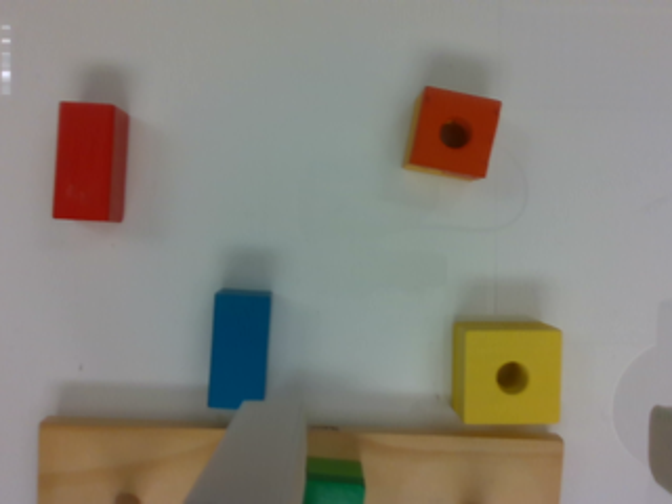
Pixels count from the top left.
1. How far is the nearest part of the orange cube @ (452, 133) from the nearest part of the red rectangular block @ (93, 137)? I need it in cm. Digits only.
14.7
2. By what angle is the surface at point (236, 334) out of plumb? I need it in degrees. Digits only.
89
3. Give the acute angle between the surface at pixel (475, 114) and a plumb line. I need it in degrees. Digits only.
88
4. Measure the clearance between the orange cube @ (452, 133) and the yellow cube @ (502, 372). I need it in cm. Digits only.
7.8
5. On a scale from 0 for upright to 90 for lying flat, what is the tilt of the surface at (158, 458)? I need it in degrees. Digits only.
89
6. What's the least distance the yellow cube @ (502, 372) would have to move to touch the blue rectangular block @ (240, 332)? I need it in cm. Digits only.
10.0
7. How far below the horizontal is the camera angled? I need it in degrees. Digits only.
87
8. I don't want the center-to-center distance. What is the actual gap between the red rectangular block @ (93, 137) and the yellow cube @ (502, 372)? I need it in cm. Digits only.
18.8
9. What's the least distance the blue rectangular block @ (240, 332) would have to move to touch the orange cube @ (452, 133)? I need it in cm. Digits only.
9.5
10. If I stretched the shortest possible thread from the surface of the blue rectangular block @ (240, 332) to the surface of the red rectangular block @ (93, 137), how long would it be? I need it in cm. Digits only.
6.6
